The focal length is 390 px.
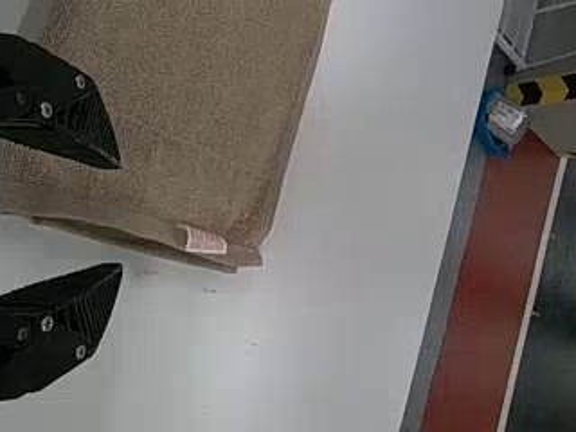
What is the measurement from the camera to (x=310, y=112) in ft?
1.032

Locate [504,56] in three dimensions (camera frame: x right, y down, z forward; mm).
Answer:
(1129, -834, 2120)

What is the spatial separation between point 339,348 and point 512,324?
99.37 inches

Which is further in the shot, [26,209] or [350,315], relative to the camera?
[350,315]

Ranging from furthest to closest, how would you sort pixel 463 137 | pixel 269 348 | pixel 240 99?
pixel 463 137, pixel 269 348, pixel 240 99

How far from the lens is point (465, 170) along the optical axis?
6.523 ft

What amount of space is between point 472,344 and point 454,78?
2.108 meters

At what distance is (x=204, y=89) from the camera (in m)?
0.249

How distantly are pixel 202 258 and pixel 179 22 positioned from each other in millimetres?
150

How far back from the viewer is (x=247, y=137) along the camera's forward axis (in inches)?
10.70

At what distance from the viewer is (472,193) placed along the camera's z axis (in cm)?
204.8

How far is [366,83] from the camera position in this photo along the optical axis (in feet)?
1.149

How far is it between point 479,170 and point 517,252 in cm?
68.7

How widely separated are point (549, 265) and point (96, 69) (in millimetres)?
3144

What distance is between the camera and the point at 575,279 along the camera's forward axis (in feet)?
9.899

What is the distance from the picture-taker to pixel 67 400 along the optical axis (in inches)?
8.71

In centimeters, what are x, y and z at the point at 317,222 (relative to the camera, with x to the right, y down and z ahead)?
(2.4, 0.5, 32.9)

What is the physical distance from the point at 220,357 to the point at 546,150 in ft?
9.343

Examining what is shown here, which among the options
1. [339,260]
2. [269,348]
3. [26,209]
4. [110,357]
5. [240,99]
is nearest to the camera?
[26,209]

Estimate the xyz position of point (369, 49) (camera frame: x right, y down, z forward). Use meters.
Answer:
(0.071, -0.147, 0.350)

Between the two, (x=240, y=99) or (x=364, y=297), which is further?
(x=364, y=297)

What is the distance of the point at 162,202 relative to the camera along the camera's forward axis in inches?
9.34

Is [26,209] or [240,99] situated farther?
[240,99]
